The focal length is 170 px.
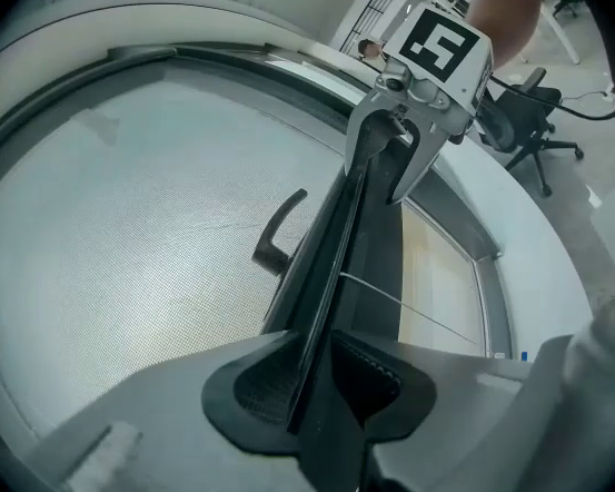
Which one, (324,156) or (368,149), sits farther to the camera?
(324,156)

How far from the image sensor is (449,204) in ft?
1.40

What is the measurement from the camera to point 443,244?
48.6 centimetres

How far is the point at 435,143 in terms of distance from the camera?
0.420 ft

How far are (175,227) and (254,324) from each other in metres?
0.14

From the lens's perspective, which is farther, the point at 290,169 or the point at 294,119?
the point at 294,119

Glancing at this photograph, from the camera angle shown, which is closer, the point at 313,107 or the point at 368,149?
the point at 368,149

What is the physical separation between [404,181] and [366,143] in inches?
2.58

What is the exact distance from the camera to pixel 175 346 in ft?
0.39

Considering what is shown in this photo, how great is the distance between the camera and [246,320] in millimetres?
158

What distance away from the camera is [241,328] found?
0.15 m

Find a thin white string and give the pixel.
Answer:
[422,314]

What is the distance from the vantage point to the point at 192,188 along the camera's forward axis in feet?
0.66

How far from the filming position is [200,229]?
0.593ft

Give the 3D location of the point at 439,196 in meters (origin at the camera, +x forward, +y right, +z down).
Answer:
(0.428, 0.411, -0.155)

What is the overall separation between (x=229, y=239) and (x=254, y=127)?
29.7cm

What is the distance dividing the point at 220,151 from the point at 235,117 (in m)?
0.16

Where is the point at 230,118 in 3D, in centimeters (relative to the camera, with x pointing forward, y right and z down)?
(31.2, -17.8, -29.4)
